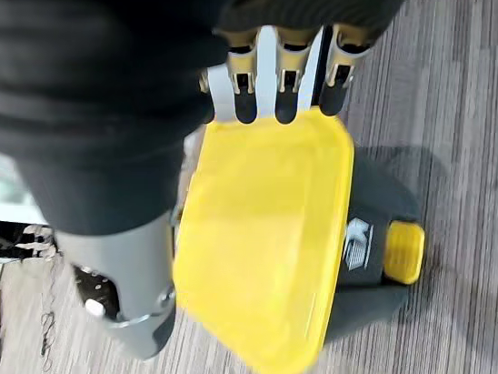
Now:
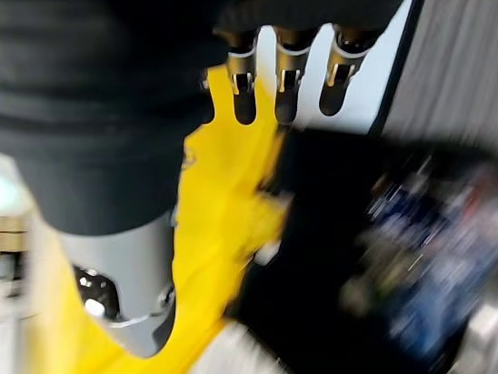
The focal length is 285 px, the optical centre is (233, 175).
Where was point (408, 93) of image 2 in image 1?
hidden
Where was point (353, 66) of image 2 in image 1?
on the gripper
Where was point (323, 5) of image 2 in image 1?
on the gripper
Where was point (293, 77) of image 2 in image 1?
on the gripper
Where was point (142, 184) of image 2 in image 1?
on the gripper
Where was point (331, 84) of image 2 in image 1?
on the gripper
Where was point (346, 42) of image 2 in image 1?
on the gripper
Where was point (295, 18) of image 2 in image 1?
on the gripper
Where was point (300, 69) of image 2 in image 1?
on the gripper
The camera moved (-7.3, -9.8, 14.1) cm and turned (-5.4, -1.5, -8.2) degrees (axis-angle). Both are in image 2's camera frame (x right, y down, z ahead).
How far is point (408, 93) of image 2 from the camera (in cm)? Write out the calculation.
Same point in image 1: hidden, so can't triangulate
Depth by eye ≈ 70.3 cm
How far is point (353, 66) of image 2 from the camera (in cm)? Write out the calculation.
Same point in image 1: it moves with the camera, so can't triangulate
Depth by eye ≈ 14.0 cm
